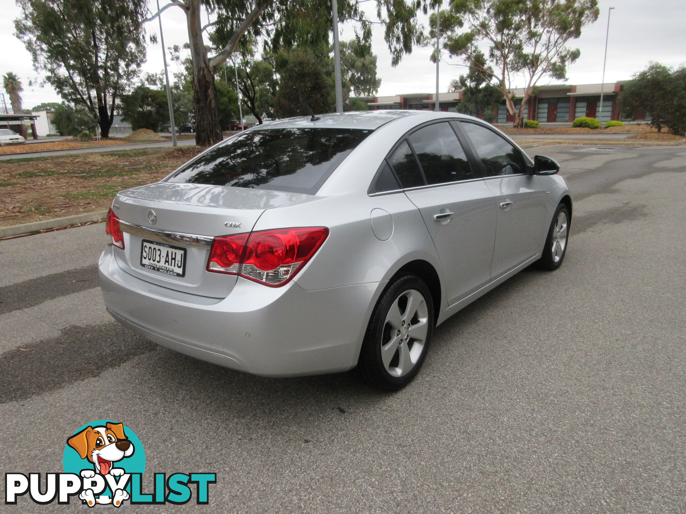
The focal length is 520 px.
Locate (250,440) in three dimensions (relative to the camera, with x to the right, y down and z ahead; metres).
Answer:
(-0.46, 0.92, 2.59)

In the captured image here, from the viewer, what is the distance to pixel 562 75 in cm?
4403

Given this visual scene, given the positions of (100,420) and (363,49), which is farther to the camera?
(363,49)

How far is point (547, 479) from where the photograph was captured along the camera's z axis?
7.46 ft

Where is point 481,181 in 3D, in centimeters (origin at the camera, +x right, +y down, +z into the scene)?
(102, -55, 380)

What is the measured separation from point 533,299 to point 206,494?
331 centimetres

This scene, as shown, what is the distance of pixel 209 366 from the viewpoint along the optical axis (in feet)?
11.0

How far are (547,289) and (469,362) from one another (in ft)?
6.07

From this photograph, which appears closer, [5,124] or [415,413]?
[415,413]

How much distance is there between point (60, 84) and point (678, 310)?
148 feet

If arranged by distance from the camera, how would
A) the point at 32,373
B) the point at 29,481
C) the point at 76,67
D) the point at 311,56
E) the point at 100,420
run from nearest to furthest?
the point at 29,481 < the point at 100,420 < the point at 32,373 < the point at 76,67 < the point at 311,56

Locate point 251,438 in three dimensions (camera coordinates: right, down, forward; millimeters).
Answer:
(-463, 917, 2607)

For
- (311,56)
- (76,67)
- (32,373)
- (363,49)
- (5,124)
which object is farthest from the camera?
(5,124)

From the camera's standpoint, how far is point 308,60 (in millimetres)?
49438

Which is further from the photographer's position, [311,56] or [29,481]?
[311,56]

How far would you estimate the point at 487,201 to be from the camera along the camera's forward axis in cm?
374

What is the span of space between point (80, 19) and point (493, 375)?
2008cm

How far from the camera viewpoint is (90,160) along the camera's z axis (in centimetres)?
1788

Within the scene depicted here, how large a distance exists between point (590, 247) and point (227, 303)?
533 centimetres

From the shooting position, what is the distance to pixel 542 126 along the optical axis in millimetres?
60125

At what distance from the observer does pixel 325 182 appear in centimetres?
276

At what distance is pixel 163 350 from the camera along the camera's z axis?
3.58 meters

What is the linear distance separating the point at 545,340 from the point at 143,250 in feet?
9.12
